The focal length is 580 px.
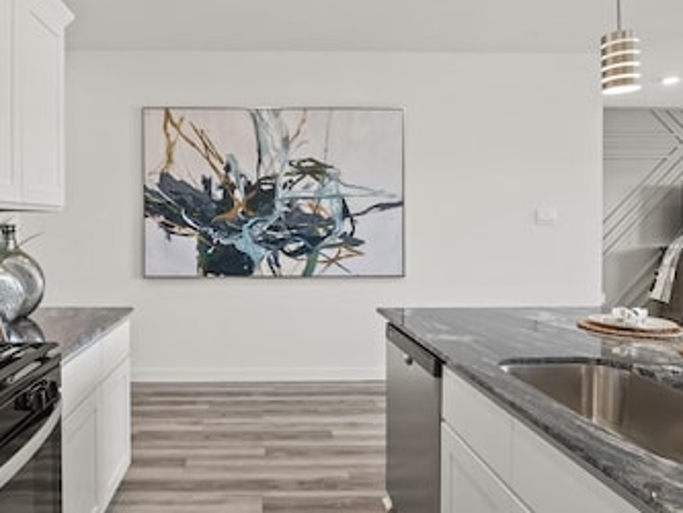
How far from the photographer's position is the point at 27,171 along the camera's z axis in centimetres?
218

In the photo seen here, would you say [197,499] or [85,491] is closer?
[85,491]

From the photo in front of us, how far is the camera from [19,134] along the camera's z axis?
6.86ft

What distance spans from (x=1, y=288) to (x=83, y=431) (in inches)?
22.7

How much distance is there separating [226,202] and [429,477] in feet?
9.35

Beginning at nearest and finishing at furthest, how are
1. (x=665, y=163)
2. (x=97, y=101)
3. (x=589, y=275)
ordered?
(x=97, y=101) → (x=589, y=275) → (x=665, y=163)

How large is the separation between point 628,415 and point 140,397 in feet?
10.4

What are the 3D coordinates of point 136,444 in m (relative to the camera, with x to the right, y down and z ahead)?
(-1.16, 1.04, 3.20)

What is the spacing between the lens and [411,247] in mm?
4729

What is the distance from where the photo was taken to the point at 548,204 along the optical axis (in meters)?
4.94

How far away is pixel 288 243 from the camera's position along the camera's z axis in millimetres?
4517

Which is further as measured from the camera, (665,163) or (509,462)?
(665,163)

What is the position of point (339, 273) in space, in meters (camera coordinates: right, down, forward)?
(-0.04, 0.12, 4.60)

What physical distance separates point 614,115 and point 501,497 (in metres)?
7.08

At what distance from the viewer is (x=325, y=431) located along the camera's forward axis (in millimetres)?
3536

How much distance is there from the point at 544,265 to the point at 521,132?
3.57ft

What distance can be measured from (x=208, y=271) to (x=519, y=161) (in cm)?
264

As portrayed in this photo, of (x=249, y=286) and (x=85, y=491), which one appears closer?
(x=85, y=491)

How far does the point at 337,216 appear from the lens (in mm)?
4557

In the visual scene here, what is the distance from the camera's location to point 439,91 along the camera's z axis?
4687mm

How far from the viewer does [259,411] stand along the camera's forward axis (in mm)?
3848

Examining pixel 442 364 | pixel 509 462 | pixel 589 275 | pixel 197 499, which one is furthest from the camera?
pixel 589 275

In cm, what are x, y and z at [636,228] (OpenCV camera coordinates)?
(349, -37, 762)
